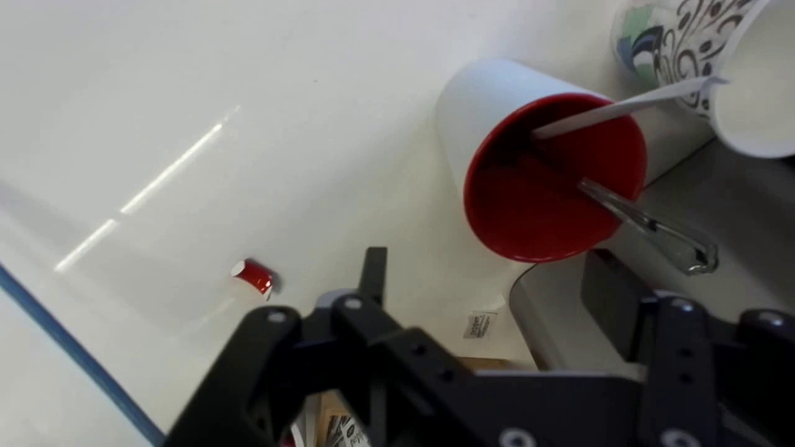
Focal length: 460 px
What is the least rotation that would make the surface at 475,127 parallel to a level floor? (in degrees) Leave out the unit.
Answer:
84
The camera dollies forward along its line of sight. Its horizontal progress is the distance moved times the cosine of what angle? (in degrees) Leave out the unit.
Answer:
57
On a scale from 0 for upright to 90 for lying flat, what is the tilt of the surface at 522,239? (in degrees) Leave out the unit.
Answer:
3
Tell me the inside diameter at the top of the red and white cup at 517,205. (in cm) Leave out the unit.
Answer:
8.1
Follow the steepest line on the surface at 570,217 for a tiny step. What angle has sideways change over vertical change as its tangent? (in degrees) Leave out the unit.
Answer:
4
